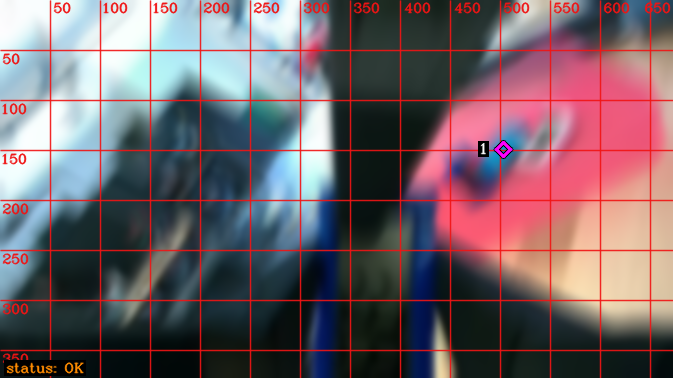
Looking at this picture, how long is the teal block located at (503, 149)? My estimate is 62 mm.
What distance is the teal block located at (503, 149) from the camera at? The depth is 409 mm.
